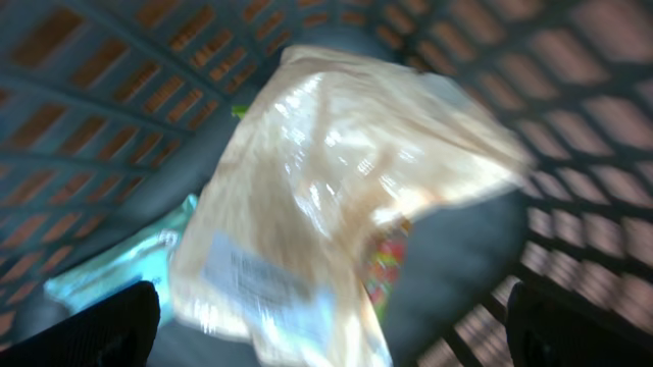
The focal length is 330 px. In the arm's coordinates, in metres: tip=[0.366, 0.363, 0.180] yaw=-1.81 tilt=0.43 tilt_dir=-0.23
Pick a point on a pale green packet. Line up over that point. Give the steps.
Pale green packet: at (133, 263)
Spot straight below the gripper: (326, 225)
Gap right in the image ~ -0.127 m
Gap up in the image ~ -0.024 m
Image right, in the arm's axes = (cos(yaw), sin(yaw)) = (cos(-1.81), sin(-1.81)) = (-0.237, -0.972)
Image up, in the arm's axes = (-sin(yaw), cos(yaw)) = (0.972, -0.237)
Move = gap right * image right + gap up * image up = -0.127 * (-0.237, -0.972) + (-0.024) * (0.972, -0.237) = (0.007, 0.129) m
New position = tip + move = (0.366, 0.363) + (0.007, 0.129) = (0.373, 0.492) m
Length of the move = sqrt(0.007**2 + 0.129**2) = 0.129 m
Lined up before moving (within 0.02 m)? 0.129 >= 0.02, so no
